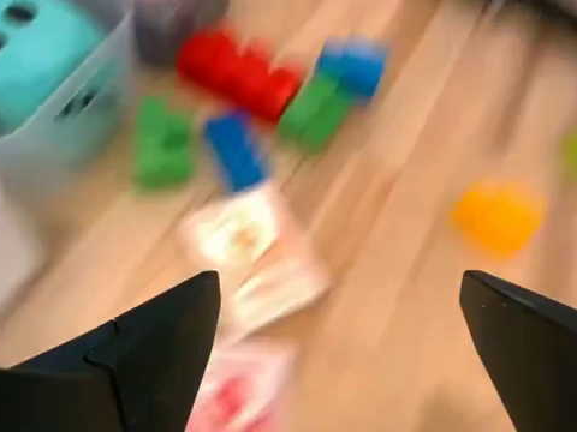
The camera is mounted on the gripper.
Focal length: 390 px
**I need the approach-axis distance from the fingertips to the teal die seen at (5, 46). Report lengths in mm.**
The teal die seen at (5, 46) is 140 millimeters ahead.

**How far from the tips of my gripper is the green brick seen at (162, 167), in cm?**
The gap is 20.6 centimeters.

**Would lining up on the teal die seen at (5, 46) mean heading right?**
No.

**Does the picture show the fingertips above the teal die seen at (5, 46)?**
No.

